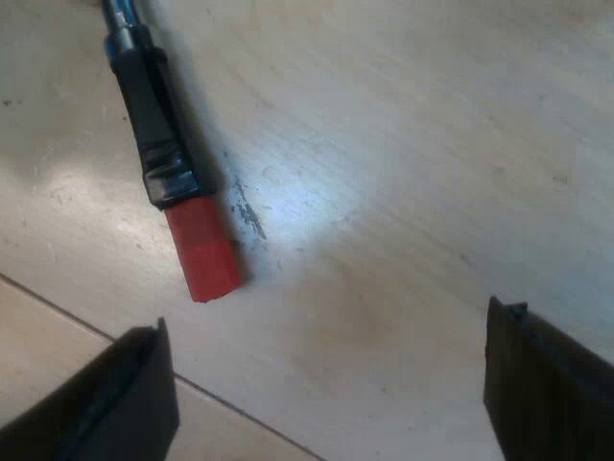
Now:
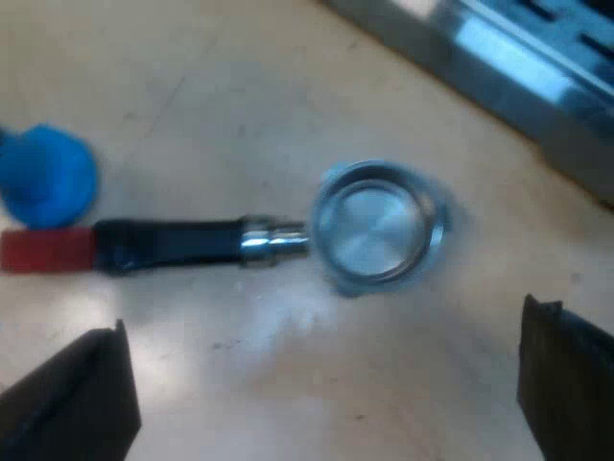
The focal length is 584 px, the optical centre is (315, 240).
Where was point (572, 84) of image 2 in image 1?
out of view
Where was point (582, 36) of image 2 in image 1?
out of view
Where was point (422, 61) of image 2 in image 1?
out of view
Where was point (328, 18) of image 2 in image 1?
out of view
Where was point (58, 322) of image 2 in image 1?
out of view
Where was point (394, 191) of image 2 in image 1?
out of view
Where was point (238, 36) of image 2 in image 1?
out of view
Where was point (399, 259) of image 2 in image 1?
out of view
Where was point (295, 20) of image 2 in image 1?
out of view
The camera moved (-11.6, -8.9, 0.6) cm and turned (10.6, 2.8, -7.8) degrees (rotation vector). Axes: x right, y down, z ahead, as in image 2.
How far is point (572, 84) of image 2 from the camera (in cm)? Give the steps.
Same point in image 1: out of view, so can't triangulate
Depth by eye ≈ 24.2 cm
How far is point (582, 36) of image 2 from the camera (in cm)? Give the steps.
Same point in image 1: out of view, so can't triangulate
Depth by eye ≈ 24.3 cm
